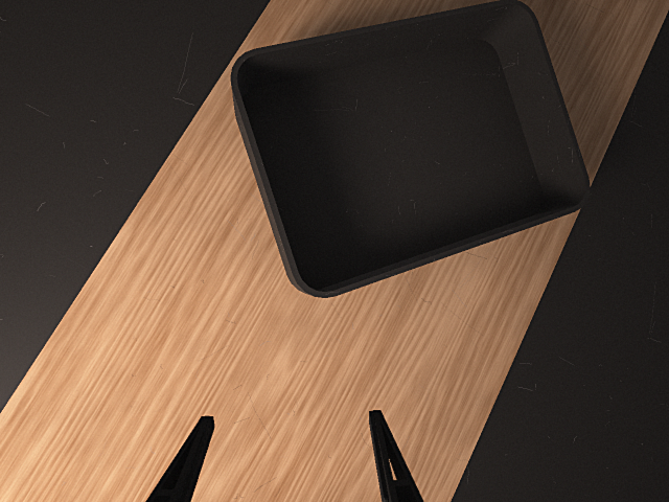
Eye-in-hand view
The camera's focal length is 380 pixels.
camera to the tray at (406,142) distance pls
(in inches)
10.8 in
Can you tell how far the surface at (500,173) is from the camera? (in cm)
28.9 cm
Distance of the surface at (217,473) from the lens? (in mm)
239 mm
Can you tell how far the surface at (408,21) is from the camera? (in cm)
23.8 cm
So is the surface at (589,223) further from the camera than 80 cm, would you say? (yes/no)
no
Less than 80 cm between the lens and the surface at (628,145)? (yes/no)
yes
